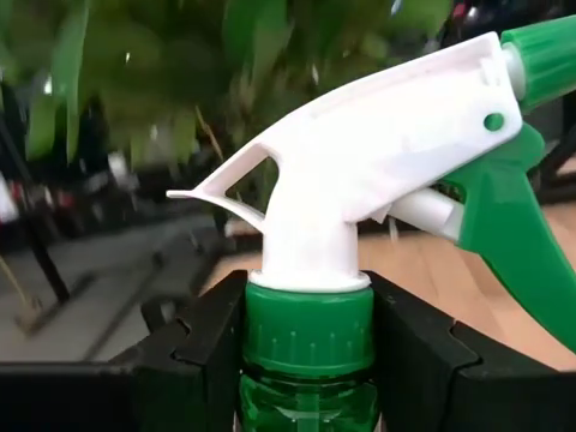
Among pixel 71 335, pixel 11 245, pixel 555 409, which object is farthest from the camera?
pixel 11 245

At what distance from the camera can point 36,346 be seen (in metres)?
2.28

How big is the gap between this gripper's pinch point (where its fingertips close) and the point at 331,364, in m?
0.03

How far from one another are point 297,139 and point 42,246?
3098 millimetres

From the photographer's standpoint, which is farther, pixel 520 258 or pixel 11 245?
pixel 11 245

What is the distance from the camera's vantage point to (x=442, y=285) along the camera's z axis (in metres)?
0.50

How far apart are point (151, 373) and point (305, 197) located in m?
0.06

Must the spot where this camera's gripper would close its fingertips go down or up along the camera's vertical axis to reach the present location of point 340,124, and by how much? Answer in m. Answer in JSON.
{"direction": "up", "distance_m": 0.042}

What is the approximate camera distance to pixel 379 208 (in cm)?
9.2

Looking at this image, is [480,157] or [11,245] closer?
[480,157]

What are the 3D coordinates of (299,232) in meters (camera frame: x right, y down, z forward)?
(0.002, 0.004, 0.086)

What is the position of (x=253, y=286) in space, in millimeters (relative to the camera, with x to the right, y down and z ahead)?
(-8, 16, 87)

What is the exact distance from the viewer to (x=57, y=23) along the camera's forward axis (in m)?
0.13

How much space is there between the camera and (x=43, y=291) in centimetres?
306.4

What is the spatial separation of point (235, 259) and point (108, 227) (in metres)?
3.49

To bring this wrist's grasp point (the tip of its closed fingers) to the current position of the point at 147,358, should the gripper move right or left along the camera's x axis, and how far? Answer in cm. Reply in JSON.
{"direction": "left", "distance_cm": 2.5}

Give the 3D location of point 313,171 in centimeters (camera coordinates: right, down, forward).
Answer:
(0.6, -1.0, 8.9)

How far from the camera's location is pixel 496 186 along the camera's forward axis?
10.0cm

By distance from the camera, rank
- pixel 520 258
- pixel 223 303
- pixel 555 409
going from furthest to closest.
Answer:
pixel 520 258 > pixel 223 303 > pixel 555 409

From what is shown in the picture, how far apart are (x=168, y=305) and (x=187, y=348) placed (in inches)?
21.56

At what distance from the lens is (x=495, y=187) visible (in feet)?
0.33

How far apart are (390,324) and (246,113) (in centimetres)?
9.2

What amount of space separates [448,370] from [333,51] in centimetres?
11.3

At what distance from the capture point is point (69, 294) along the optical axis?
288.2cm

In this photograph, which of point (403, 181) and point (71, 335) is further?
point (71, 335)

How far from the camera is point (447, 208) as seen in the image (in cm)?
10.4

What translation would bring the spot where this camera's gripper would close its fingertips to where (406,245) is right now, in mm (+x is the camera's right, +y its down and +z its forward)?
(176, 25, 496)
